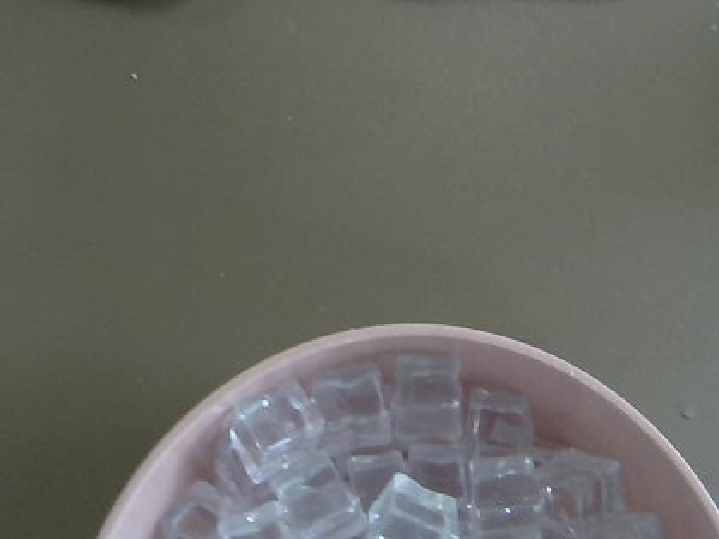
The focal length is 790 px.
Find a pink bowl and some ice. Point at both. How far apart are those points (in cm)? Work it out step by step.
Pink bowl: at (579, 412), depth ≈ 25.6 cm
Ice: at (278, 424), depth ≈ 25.9 cm
Difference across the image ≈ 9.7 cm
Depth difference = 25.9 - 25.6 = 0.3 cm
Total distance = √(difference across the image² + depth difference²) = √(9.7² + 0.3²) = 9.7 cm
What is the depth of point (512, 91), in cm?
36.5
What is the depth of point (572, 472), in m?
0.267
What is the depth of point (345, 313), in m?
0.337
